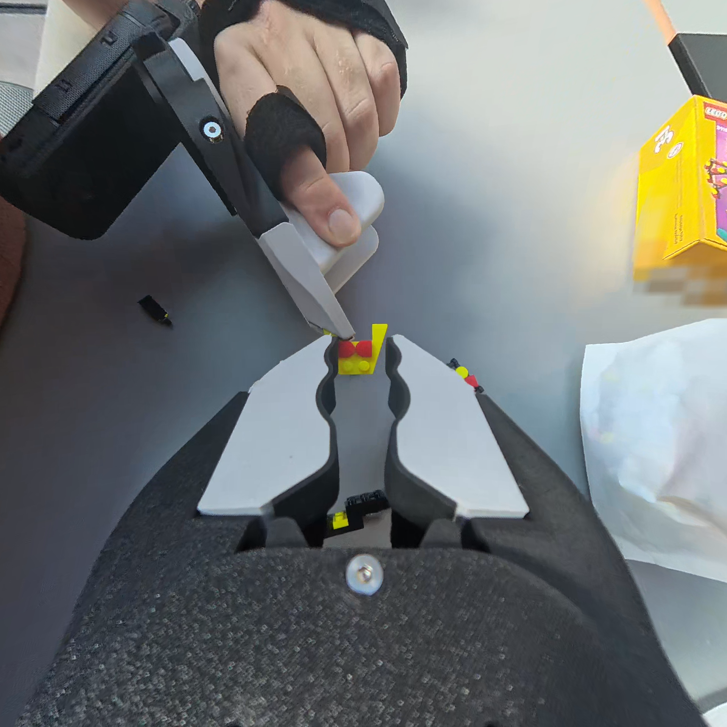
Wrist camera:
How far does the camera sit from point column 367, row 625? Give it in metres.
~0.044 m
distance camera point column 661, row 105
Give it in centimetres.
~29.3 cm
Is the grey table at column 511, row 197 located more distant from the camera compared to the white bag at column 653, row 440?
yes
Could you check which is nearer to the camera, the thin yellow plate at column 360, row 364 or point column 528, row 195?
the thin yellow plate at column 360, row 364
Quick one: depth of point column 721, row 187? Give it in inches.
~8.1 in
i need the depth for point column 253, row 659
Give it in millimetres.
~41 mm
